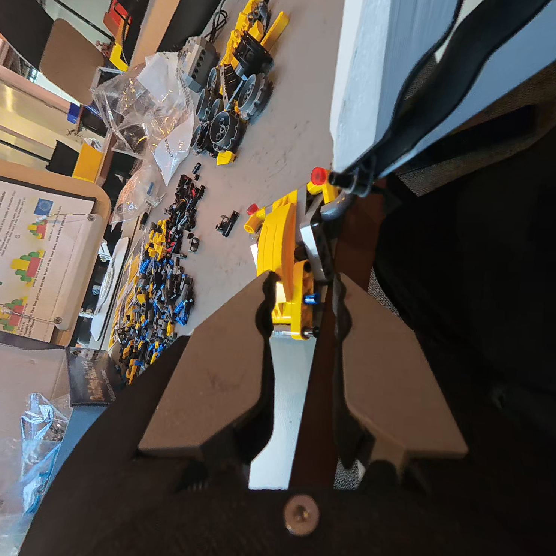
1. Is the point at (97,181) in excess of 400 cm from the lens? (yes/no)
No
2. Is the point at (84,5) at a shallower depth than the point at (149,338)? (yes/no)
No
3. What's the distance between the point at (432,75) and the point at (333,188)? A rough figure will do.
Around 6 cm
